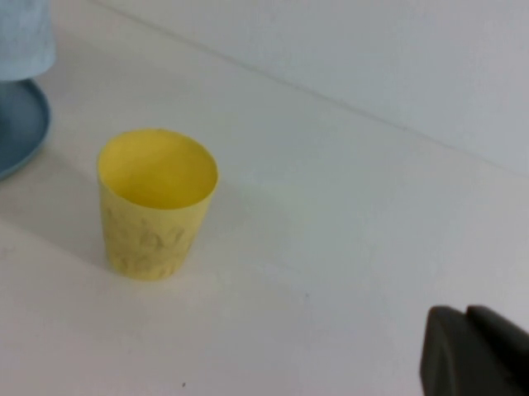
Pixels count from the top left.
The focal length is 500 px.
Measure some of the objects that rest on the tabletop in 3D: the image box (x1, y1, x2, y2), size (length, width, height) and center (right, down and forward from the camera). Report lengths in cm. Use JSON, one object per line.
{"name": "yellow cup", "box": [98, 130, 218, 280], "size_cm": [7.6, 7.3, 8.6], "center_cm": [-7.5, 1.0, 34.5]}

